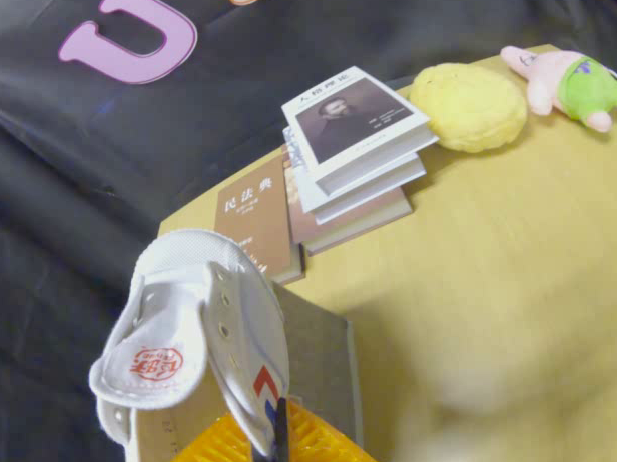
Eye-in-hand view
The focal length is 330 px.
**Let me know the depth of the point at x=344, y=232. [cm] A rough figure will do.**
approximately 45 cm

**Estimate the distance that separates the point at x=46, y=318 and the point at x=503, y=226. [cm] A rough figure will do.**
approximately 96 cm

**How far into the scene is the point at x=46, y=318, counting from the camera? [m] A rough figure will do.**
approximately 0.61 m

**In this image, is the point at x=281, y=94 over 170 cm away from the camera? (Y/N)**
N

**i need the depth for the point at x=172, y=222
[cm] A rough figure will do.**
approximately 82 cm

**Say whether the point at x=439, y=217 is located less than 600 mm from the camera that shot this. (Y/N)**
Y

